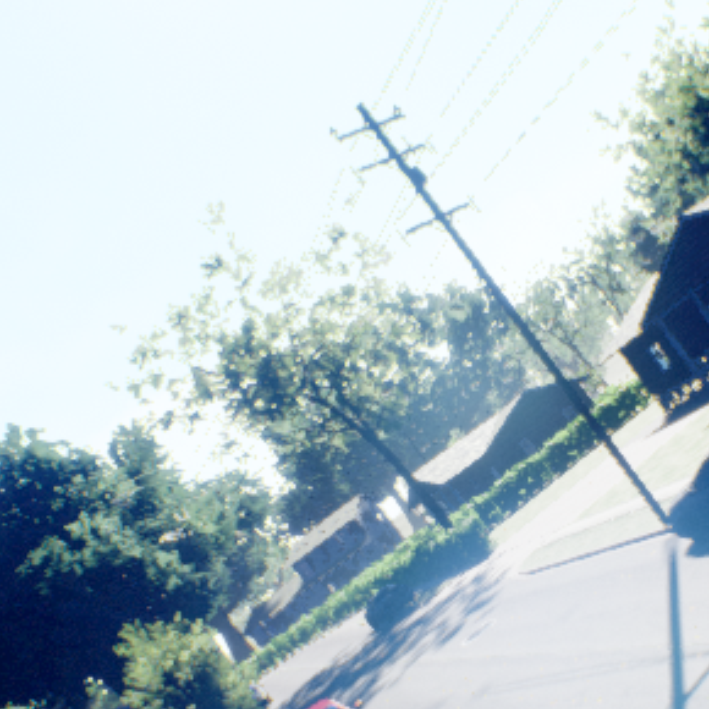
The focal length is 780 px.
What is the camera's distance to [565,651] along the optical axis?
13748 millimetres

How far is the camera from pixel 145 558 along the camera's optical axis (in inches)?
2414

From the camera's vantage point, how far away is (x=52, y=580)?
181 ft

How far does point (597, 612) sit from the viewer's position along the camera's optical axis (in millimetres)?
14664

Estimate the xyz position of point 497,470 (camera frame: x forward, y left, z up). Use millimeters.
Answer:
(62990, -11881, -9673)

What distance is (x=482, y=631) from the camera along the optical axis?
69.0 feet

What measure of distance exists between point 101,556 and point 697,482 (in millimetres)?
51211

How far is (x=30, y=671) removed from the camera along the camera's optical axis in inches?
2128

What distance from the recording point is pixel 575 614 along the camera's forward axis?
1569 cm

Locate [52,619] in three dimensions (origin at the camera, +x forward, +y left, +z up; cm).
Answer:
(5630, 2024, -1857)

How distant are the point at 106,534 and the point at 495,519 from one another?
1122 inches

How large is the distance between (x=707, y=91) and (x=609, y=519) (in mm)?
42289

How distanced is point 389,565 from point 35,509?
3074 centimetres

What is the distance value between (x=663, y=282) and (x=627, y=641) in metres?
21.4

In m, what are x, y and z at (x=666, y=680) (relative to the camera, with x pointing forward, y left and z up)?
(9.35, -4.12, -4.34)

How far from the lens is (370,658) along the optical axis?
32.6 metres

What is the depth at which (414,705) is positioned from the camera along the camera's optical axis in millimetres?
18588
